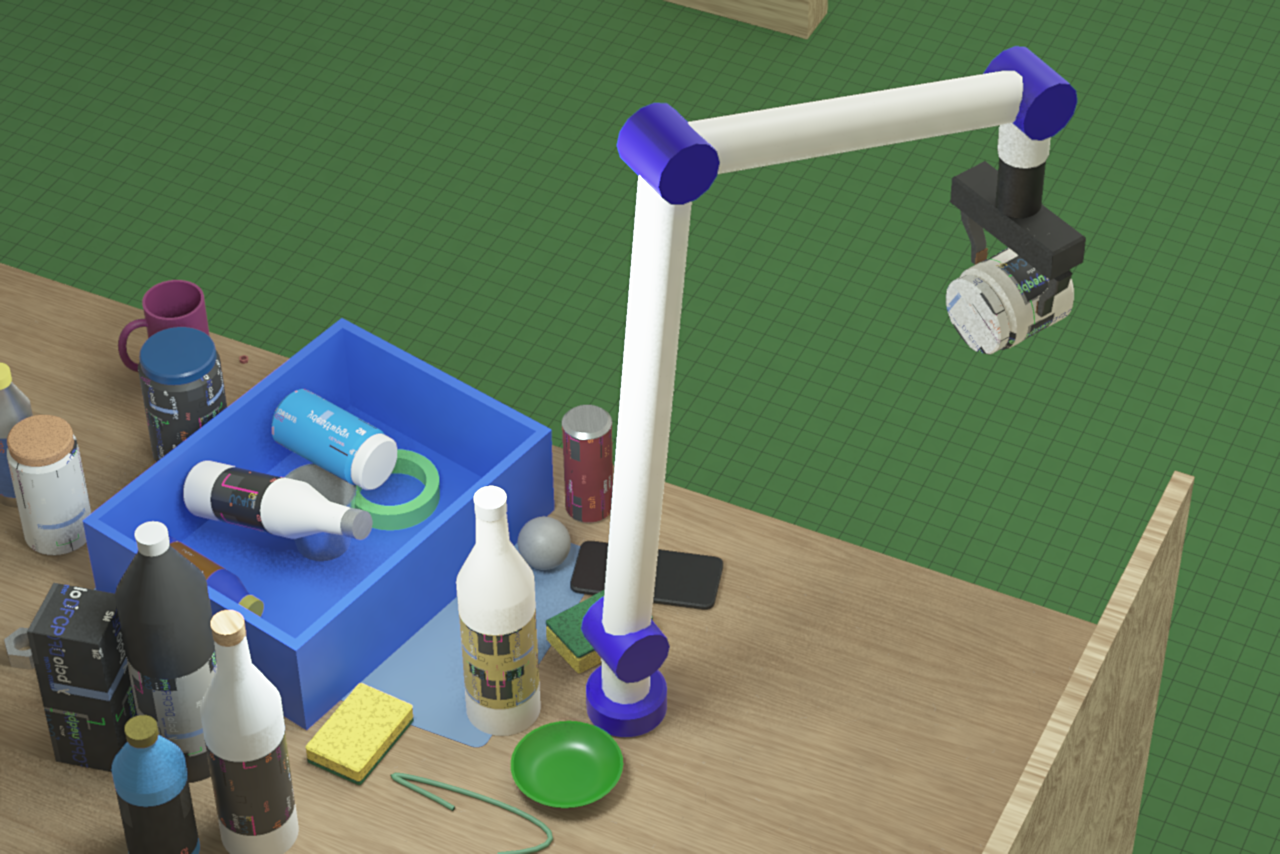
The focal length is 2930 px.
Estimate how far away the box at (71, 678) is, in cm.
280.1
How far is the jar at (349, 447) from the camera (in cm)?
315.5
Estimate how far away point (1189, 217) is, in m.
4.76
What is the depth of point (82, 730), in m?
2.91
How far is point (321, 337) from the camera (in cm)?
324.0
